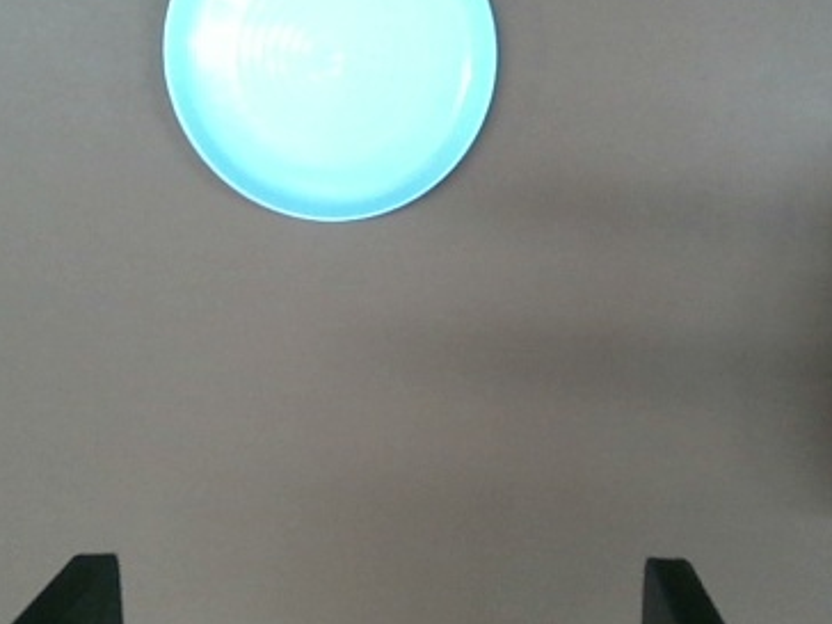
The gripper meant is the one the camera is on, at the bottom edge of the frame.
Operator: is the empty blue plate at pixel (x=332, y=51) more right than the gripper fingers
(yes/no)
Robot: No
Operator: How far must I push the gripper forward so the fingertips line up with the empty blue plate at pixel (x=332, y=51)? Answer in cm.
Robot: 35.6 centimetres
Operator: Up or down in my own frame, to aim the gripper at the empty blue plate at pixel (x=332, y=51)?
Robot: Up
